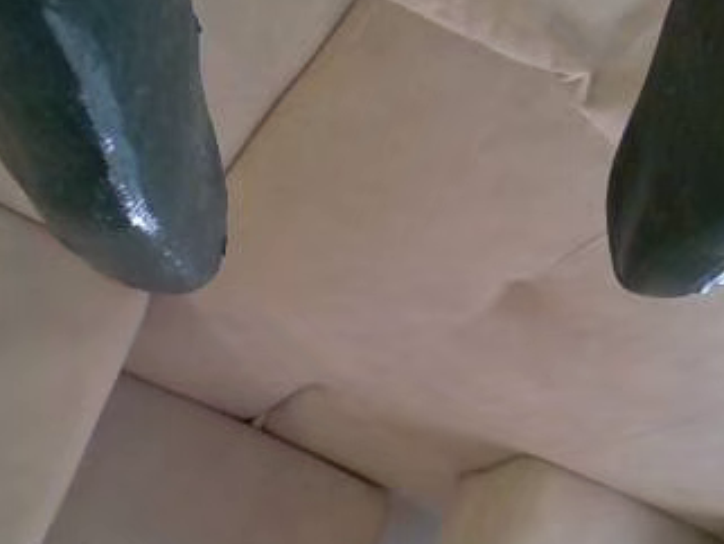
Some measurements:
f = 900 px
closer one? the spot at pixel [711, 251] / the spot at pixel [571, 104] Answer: spot at pixel [711, 251]
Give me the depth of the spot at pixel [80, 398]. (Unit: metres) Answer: 0.983
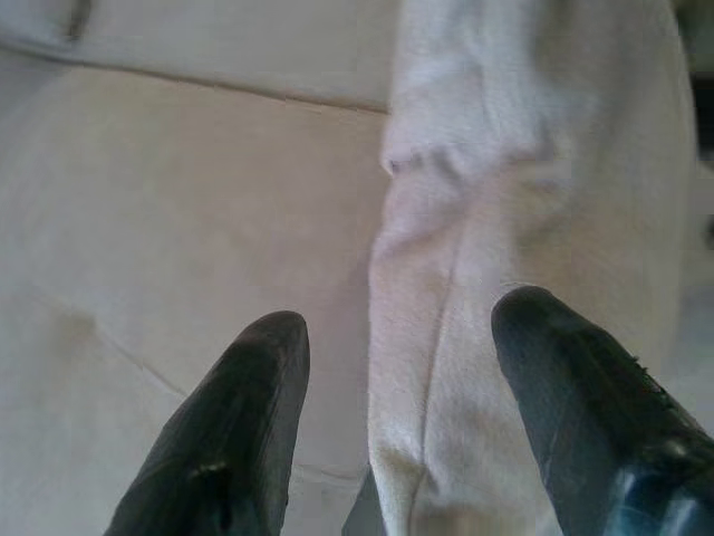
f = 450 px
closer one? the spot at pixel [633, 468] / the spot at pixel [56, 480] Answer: spot at pixel [633, 468]
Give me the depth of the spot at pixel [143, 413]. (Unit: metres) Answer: 0.354
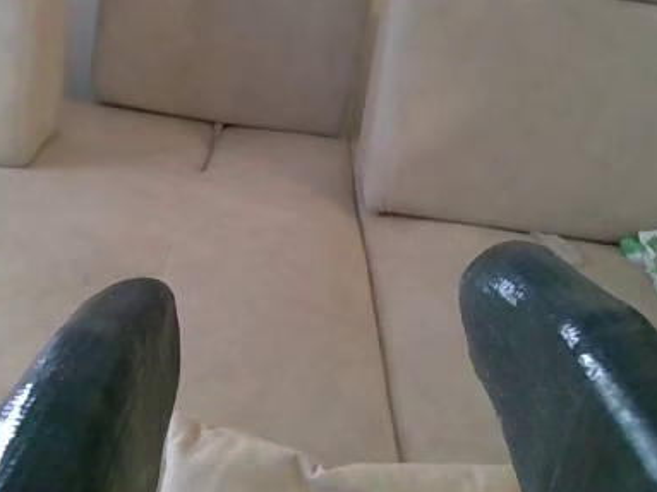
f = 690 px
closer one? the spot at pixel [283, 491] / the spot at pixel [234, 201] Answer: spot at pixel [283, 491]
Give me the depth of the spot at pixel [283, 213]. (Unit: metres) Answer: 1.054
